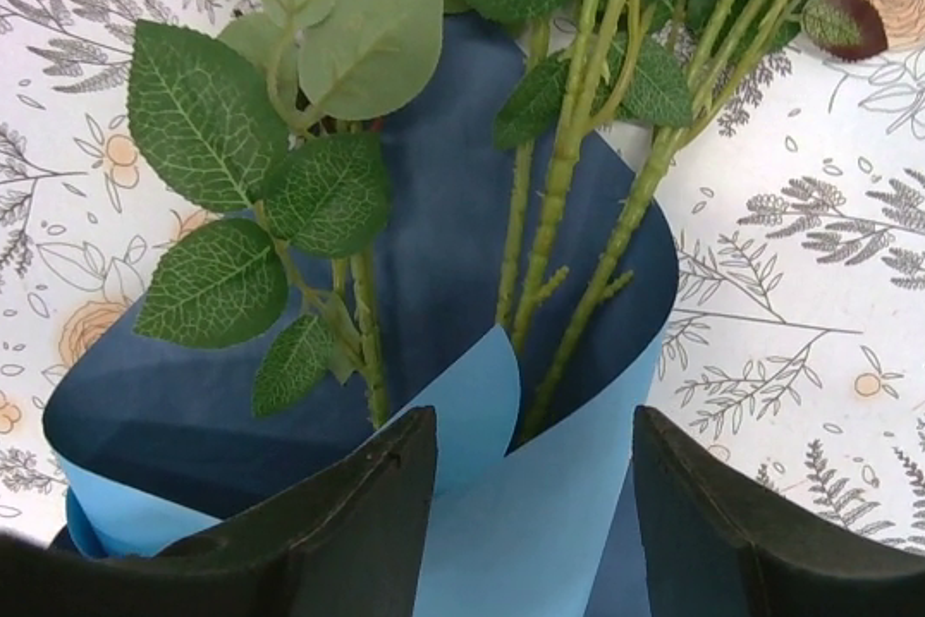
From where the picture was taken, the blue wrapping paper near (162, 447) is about 0.213 meters away.
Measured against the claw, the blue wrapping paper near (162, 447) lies left.
